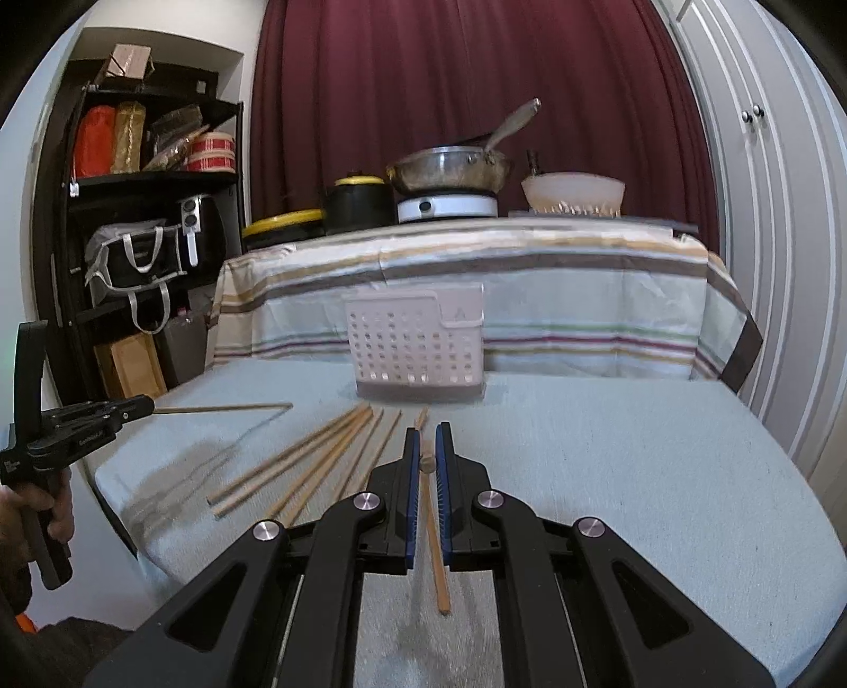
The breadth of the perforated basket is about 7.0 inches.
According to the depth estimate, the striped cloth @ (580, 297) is 19.6 inches from the camera.
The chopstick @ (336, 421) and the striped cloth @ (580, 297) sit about 16.8 inches from each other.
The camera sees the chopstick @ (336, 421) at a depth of 15.1 inches.
